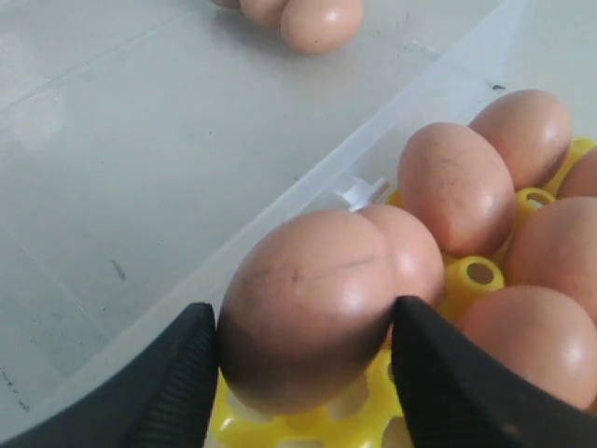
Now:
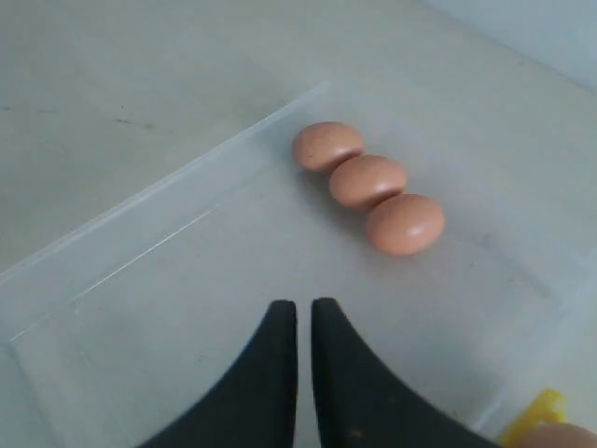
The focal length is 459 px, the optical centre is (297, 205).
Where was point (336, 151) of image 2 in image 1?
out of view
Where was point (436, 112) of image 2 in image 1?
out of view
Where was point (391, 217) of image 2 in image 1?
out of view
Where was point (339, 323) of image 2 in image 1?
on the gripper
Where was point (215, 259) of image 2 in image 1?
[117, 87]
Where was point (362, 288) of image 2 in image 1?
[285, 92]
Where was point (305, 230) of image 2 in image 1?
[218, 56]
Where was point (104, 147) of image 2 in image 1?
out of view
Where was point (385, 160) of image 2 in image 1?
out of view
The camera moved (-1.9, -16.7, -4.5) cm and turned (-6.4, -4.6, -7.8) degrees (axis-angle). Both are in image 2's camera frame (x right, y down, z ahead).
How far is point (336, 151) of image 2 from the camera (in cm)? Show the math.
Same point in image 1: out of view, so can't triangulate
Estimated depth ≈ 36.0 cm
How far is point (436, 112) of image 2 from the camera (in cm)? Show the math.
Same point in image 1: out of view, so can't triangulate
Estimated depth ≈ 44.0 cm
